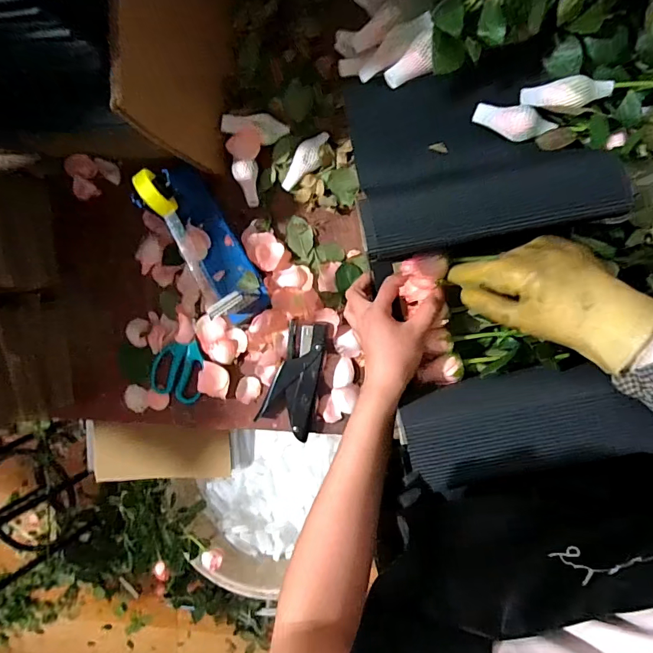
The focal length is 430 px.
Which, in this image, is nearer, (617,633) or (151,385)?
(617,633)

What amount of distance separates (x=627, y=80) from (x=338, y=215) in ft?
1.093

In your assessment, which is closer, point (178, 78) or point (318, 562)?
point (318, 562)

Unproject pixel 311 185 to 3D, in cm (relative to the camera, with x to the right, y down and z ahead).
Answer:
(-1.9, -17.9, 55.1)

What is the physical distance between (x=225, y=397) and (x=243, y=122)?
1.152 feet

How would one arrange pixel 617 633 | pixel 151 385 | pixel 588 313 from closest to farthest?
pixel 617 633 → pixel 588 313 → pixel 151 385

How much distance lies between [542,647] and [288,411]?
0.397m

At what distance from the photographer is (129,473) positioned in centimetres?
68.5

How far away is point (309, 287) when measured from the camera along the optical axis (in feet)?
1.812

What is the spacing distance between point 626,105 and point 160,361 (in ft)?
2.014

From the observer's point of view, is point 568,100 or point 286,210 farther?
point 286,210

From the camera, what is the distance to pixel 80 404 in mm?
621

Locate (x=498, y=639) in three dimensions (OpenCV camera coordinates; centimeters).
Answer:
(8.0, 14.6, 20.2)

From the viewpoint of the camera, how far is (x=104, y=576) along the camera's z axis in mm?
1539

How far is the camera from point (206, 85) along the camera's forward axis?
1.762ft

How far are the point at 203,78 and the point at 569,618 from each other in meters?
0.610

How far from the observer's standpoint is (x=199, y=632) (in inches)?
60.67

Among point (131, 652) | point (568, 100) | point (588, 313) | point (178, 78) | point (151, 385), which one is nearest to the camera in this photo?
point (588, 313)

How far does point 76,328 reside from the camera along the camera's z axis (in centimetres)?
60.2

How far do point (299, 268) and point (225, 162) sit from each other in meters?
0.168

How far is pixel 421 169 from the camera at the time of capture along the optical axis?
1.627 ft

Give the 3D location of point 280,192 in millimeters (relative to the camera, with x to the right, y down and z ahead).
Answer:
(-60, -174, 562)

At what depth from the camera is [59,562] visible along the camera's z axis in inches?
59.28
